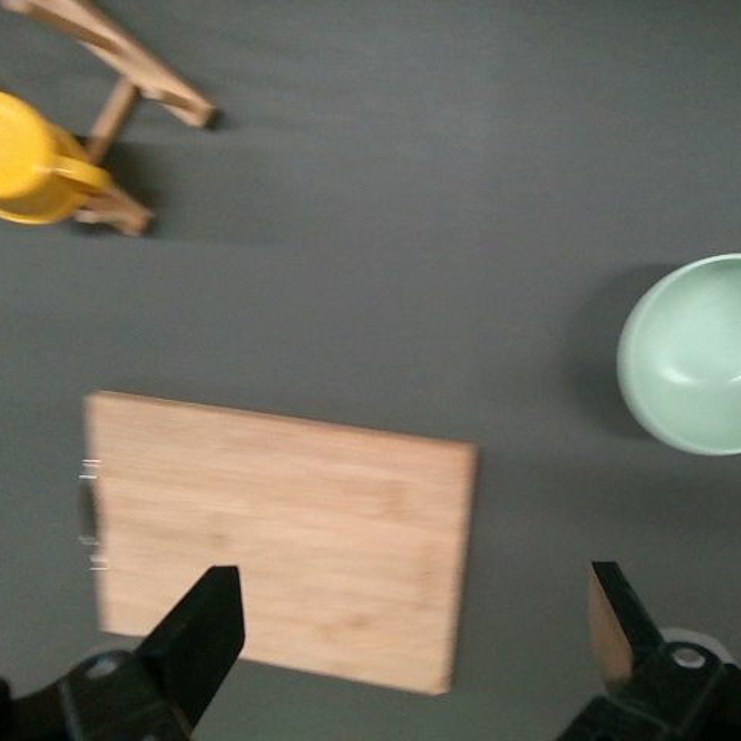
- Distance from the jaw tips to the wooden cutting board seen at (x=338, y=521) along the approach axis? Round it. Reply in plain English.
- 0.33 m or so.
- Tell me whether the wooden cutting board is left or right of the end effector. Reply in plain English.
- Looks like left.
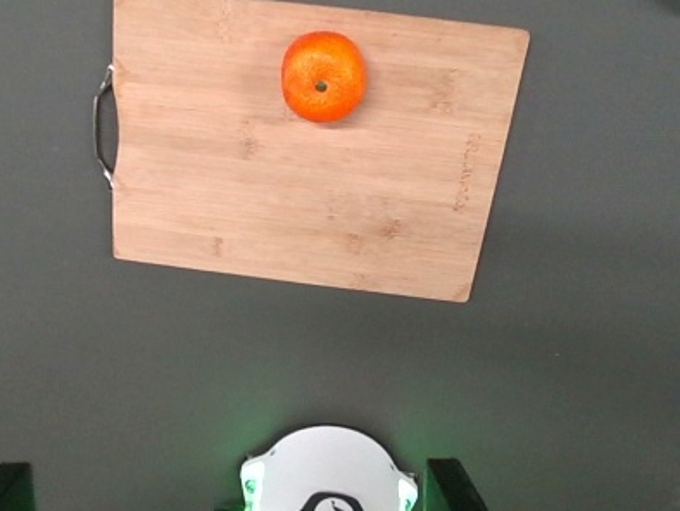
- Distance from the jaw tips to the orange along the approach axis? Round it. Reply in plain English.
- 0.34 m or so.
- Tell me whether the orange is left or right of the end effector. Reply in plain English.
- Looks like right.
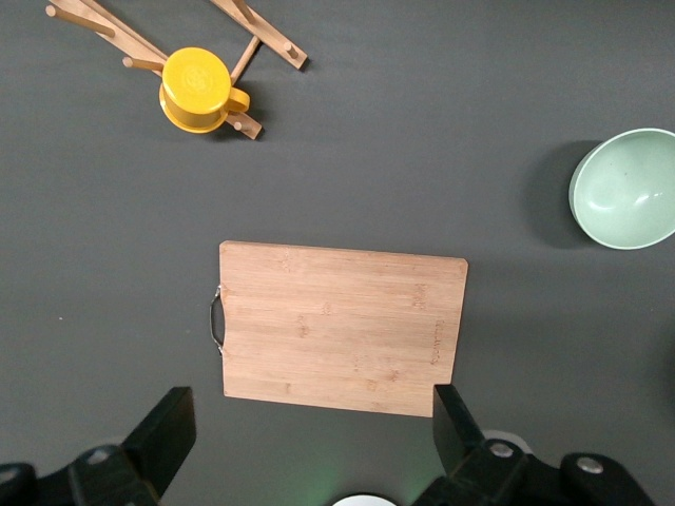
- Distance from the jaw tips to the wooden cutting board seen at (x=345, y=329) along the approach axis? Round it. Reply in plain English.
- 0.40 m or so.
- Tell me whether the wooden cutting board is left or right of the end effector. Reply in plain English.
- Looks like right.
